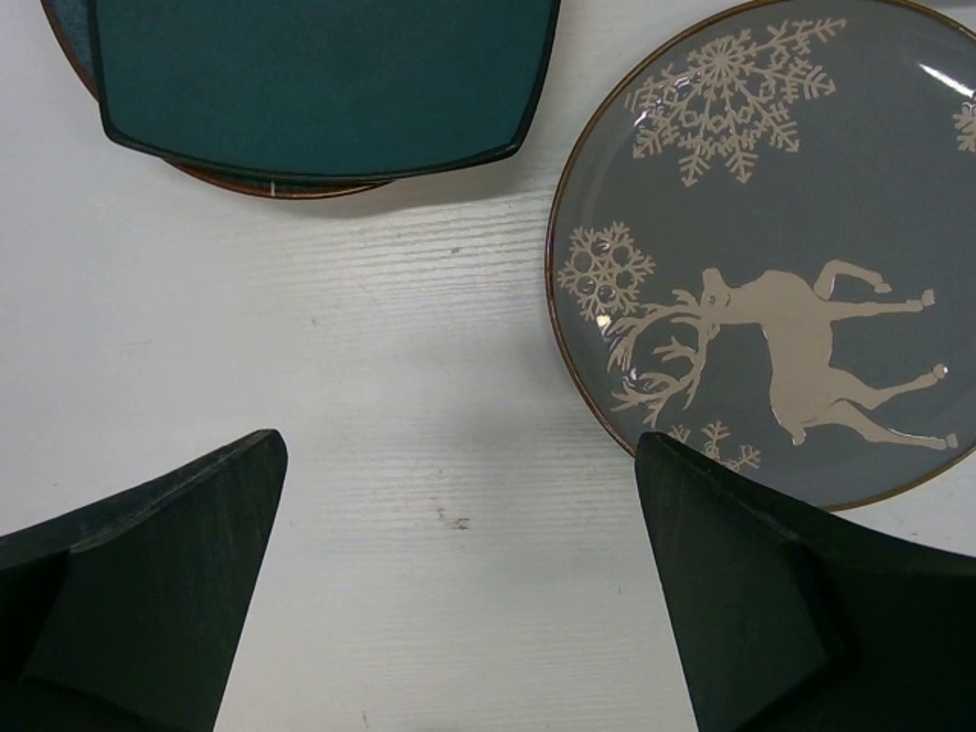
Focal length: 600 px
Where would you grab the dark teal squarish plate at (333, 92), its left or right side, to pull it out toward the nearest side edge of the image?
Left.
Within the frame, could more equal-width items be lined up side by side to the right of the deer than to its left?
No.
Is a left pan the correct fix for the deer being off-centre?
No.
